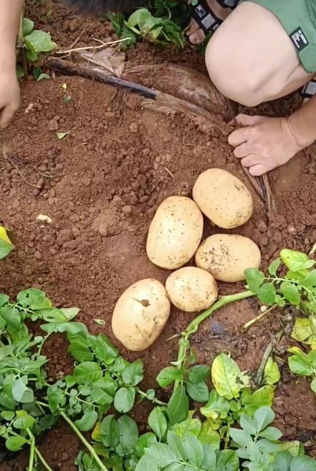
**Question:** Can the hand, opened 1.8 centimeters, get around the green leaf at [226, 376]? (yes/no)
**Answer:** no

